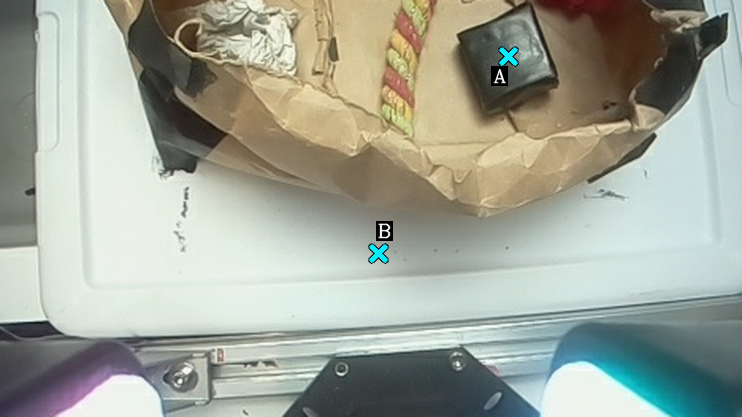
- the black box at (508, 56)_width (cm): 4.1
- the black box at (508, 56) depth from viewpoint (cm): 26.3
